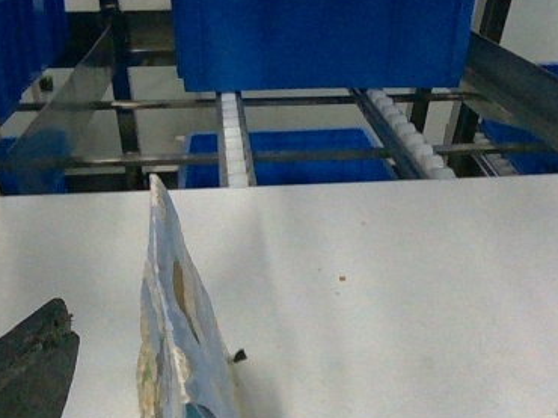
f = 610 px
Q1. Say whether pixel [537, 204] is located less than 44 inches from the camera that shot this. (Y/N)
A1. Y

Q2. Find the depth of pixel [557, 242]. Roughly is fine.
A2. 48 centimeters

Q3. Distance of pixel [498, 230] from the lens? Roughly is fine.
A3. 49 centimeters

